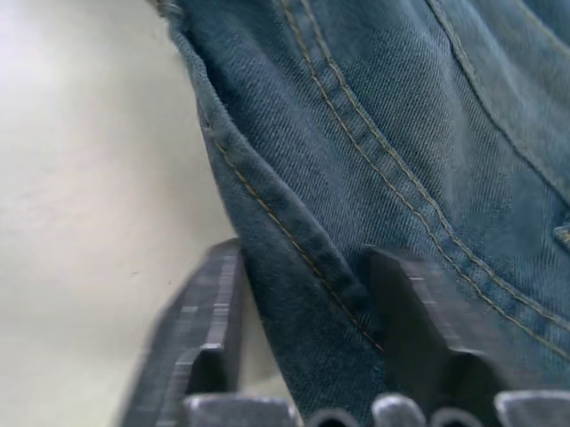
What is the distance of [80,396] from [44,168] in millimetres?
58

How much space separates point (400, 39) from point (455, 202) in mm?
52

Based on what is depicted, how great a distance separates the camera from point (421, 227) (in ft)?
0.331

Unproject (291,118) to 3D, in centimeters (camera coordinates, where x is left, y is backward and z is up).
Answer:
(-0.1, -9.6, 2.5)

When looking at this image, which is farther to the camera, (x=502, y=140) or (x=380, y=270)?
(x=502, y=140)

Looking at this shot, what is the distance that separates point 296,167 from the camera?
9.4 centimetres

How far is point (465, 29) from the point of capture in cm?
11.6

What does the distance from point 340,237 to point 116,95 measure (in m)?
0.076

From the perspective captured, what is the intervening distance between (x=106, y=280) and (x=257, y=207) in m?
0.044

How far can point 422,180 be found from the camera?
0.338 ft

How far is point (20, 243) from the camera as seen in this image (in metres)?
0.086

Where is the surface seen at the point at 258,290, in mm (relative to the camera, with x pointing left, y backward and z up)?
(7, -91, -21)

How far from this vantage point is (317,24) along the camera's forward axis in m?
0.100

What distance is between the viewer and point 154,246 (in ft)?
0.313

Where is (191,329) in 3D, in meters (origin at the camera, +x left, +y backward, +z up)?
(0.017, -0.061, -0.021)

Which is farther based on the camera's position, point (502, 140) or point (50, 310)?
point (502, 140)

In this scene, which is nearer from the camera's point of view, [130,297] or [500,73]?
[130,297]

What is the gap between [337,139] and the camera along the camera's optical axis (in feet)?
0.333

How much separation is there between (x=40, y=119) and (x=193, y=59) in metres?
0.045

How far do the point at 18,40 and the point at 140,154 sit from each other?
45 mm

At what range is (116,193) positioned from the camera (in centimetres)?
9.6
